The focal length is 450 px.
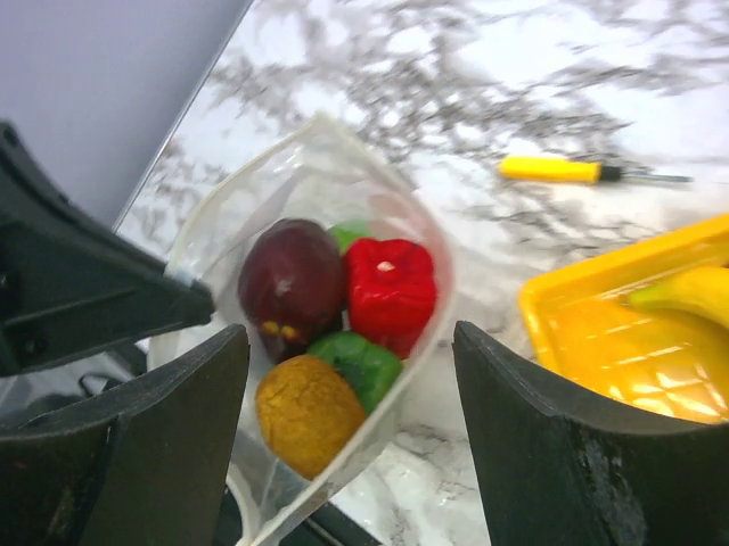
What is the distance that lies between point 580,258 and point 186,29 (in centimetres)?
58.6

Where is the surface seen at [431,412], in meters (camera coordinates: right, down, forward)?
(0.055, 0.118, 0.385)

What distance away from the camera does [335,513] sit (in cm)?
39.3

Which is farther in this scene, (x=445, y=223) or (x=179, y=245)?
(x=445, y=223)

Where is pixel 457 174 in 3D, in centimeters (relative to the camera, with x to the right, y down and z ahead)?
(8.7, -9.8, 43.5)

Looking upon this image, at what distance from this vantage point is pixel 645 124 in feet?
1.26

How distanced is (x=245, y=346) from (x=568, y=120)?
0.39 m

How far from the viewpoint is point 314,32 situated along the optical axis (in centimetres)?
55.6

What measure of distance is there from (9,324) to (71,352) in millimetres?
25

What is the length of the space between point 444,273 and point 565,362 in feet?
0.43

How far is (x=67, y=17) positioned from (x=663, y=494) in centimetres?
66.1

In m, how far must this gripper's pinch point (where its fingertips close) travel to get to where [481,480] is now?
0.06

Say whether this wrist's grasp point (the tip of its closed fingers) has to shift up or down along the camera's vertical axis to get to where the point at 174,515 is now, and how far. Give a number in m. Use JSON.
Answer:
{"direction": "down", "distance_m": 0.031}

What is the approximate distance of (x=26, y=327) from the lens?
18.3 centimetres

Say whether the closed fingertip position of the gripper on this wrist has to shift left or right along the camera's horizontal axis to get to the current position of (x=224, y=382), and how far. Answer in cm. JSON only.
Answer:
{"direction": "left", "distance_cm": 3.4}

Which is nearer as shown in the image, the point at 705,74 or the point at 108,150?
the point at 705,74

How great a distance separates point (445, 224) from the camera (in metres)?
0.43

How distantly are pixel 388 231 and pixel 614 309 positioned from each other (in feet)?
0.62

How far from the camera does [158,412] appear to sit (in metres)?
0.09

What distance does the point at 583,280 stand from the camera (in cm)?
31.3

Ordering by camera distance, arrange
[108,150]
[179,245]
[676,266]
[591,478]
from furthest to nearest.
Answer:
1. [108,150]
2. [676,266]
3. [179,245]
4. [591,478]

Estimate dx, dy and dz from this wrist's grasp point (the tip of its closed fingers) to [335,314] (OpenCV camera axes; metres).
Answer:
(-0.015, 0.006, 0.148)

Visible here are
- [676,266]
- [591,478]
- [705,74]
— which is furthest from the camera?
[705,74]

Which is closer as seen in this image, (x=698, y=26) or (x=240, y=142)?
(x=698, y=26)

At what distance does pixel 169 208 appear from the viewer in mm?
565

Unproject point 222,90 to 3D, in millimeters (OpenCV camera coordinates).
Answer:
(-192, -245, 588)

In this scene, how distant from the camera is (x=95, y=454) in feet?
0.22
